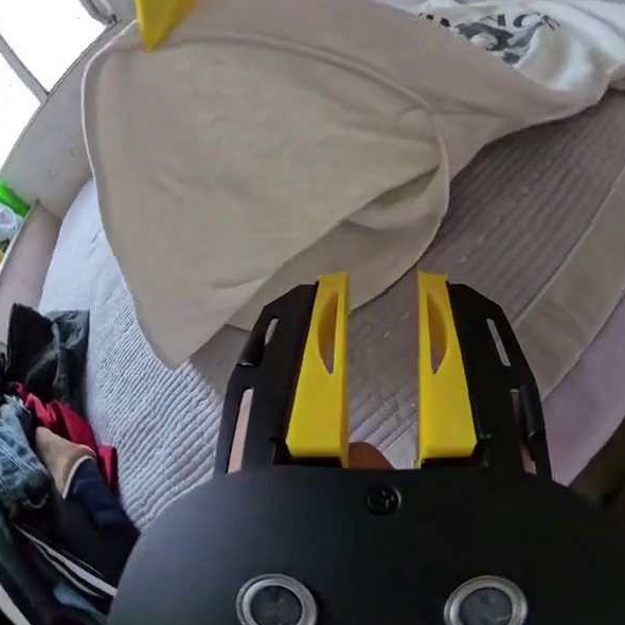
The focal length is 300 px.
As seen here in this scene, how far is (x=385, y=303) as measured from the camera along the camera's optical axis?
19.3 centimetres

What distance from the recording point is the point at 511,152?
0.173 metres

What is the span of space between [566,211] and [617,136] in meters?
0.102

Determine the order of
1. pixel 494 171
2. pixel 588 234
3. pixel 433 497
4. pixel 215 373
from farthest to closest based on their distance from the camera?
pixel 215 373 > pixel 494 171 > pixel 588 234 > pixel 433 497

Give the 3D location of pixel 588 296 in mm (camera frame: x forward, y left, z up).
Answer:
(123, -156, 3)

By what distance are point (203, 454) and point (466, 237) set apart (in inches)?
10.30

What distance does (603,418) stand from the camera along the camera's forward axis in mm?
109

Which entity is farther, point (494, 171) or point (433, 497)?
point (494, 171)

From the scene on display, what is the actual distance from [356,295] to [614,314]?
0.168 m

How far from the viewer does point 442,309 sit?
9.3cm

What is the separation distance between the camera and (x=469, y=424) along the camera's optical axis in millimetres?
64

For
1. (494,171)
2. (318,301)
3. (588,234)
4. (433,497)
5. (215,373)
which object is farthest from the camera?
(215,373)

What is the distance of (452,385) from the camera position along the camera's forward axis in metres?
0.073

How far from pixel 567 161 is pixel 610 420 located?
0.184 m

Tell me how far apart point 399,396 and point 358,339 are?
4.6cm

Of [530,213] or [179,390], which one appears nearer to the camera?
[530,213]

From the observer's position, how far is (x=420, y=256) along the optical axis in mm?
186

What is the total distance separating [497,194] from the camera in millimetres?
170

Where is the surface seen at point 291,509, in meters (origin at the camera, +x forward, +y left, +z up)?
(0.052, 0.006, -0.037)

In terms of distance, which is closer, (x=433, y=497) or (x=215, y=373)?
(x=433, y=497)

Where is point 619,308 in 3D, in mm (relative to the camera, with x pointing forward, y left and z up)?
(113, -174, -6)

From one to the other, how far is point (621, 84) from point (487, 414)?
340 mm

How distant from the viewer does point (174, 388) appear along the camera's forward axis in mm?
280
